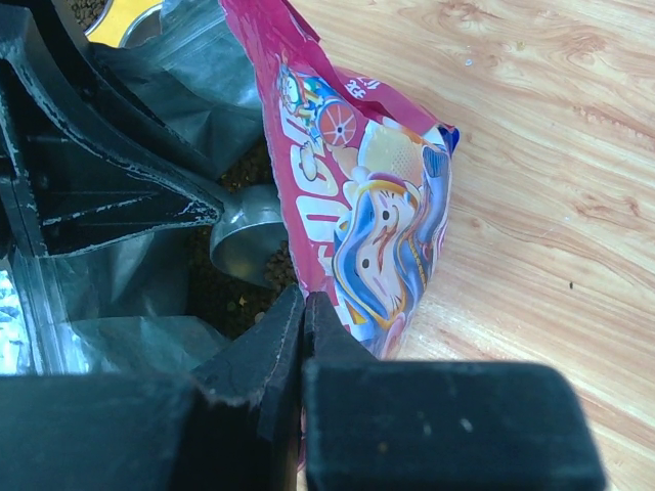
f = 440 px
please estimate depth for point (14, 261)
(Unit: cm) Just the number.
Answer: 17.5
Compare the depth of point (366, 126) and point (249, 376); which is closer to the camera?
Answer: point (249, 376)
Along the viewing direction, how far away is point (24, 47) in cm? Just the number.
Answer: 11.7
Work out how far point (14, 261) is from point (554, 50). (Unit: cm) Just the number.
Answer: 45.6
